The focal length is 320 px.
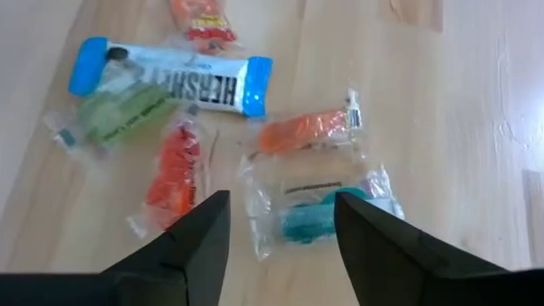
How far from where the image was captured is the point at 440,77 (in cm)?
18.7

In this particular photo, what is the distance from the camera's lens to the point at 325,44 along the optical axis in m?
0.183

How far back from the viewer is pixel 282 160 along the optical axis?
0.516 ft

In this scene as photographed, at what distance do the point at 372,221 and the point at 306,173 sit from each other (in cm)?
7.5

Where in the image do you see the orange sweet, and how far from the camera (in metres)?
(308, 129), 0.151 metres

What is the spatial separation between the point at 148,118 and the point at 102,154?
28 mm

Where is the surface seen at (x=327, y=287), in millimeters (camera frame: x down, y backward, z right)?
(61, -143, 25)

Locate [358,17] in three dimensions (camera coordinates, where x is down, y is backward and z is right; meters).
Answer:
(-0.082, -0.192, 0.052)

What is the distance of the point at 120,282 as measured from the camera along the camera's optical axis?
3.4 cm

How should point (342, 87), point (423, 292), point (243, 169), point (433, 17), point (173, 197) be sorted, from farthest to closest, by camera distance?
point (433, 17) > point (342, 87) > point (243, 169) > point (173, 197) > point (423, 292)

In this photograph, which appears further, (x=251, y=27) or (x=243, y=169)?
(x=251, y=27)

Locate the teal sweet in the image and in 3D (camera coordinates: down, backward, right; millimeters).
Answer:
[316,213], at (27, -140, 19)

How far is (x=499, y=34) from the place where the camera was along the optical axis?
0.670 ft

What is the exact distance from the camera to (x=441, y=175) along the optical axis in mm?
168

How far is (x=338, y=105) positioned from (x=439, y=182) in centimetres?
6.5

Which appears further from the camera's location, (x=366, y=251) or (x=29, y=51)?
(x=29, y=51)

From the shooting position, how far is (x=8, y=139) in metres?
0.141

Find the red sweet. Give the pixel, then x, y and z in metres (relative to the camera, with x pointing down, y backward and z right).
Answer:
(174, 164), at (0.005, -0.136, -0.043)

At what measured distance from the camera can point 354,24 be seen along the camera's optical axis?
19.0cm

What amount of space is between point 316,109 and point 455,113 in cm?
8.1
